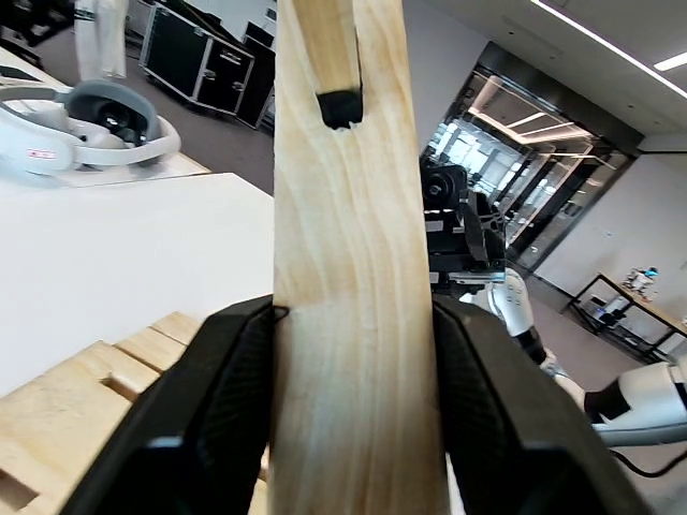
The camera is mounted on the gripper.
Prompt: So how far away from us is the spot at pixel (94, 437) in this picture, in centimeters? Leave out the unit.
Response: 21.9

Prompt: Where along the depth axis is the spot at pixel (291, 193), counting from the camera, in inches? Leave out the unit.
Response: 3.3

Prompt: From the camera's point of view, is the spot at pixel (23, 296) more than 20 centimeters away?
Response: yes

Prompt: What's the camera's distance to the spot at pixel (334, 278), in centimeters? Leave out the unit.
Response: 8.1

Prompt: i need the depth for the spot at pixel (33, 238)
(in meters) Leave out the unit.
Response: 0.360

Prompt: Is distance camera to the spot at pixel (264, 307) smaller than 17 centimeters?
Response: yes

